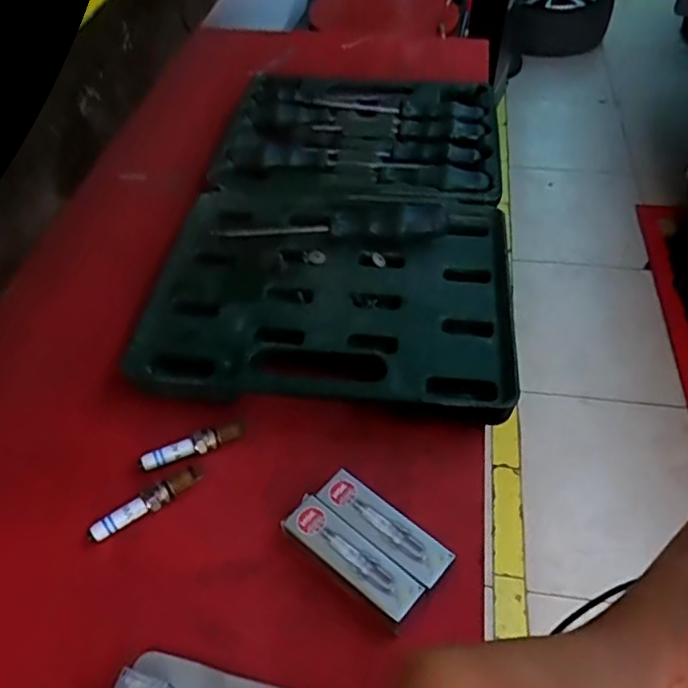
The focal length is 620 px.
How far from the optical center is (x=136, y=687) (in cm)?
29.9

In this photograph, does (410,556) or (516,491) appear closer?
(410,556)

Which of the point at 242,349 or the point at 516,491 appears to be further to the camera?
the point at 516,491

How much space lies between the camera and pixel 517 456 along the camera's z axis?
174.7 cm

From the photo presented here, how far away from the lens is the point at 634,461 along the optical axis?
180.1cm

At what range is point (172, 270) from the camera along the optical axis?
0.49 meters

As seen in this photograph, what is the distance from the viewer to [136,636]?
0.33 meters

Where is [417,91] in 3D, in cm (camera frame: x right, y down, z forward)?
(7.8, -26.8, 65.2)

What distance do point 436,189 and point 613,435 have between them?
152.3cm

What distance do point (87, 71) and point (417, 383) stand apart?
0.42 meters

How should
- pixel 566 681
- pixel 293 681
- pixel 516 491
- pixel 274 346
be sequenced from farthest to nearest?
pixel 516 491, pixel 274 346, pixel 293 681, pixel 566 681

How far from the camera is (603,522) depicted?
1689mm

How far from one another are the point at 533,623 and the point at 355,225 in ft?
4.23

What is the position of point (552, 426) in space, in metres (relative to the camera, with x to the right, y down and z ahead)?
(0.615, 0.245, 1.820)

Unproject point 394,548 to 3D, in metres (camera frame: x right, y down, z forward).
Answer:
(0.028, 0.113, 0.342)

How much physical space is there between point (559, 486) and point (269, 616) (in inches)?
61.41

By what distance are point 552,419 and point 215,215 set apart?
152.4 centimetres

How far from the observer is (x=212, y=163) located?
577 mm

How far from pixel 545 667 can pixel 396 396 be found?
18.8 cm

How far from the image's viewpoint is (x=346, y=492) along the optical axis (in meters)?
0.37

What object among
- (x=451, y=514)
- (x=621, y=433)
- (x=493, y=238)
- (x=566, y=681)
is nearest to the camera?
(x=566, y=681)

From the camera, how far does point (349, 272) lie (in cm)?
49.0

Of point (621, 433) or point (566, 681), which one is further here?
point (621, 433)
